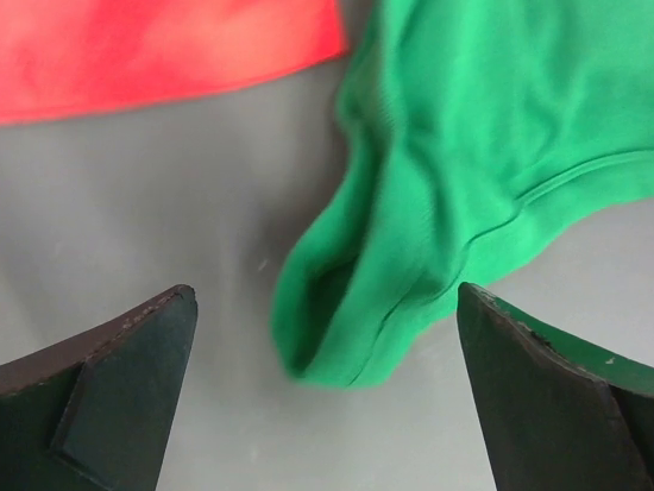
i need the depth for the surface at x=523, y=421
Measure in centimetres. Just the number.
10.0
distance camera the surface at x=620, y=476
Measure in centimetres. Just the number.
6.8
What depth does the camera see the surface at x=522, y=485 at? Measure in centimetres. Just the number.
10.1
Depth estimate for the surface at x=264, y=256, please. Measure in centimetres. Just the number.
18.1
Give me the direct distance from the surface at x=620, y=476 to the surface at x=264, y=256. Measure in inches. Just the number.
5.3
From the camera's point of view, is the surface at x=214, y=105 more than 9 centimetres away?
Yes
